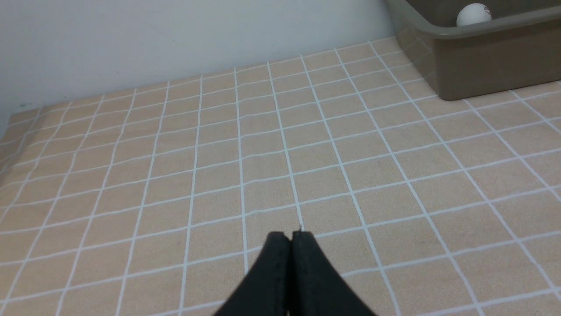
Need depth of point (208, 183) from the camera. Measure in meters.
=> It's about 0.378 meters away.
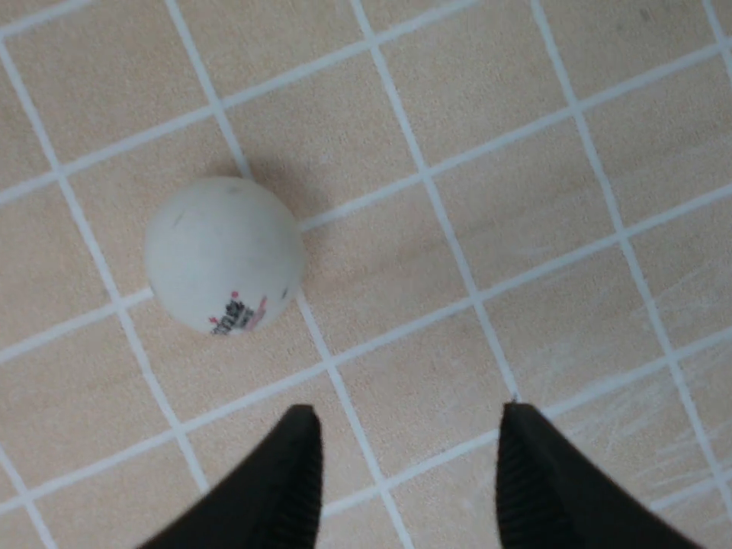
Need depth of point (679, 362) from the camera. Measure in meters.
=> It's about 0.207 meters away.
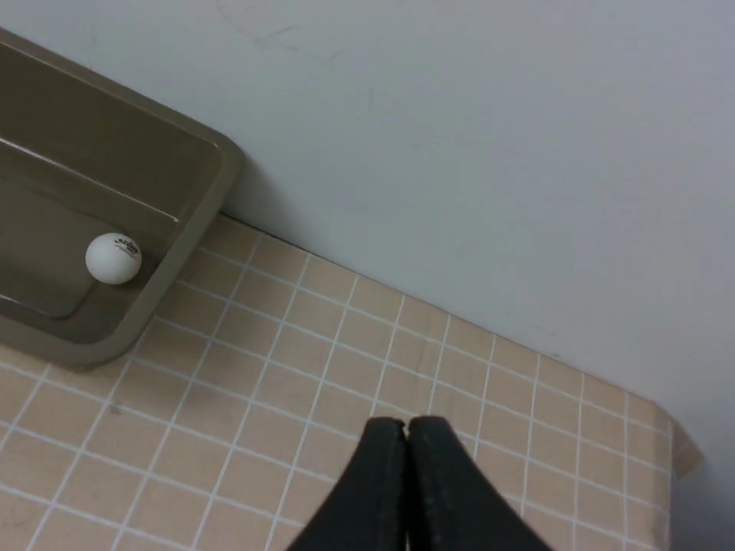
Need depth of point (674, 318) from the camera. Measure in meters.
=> It's about 0.578 meters away.
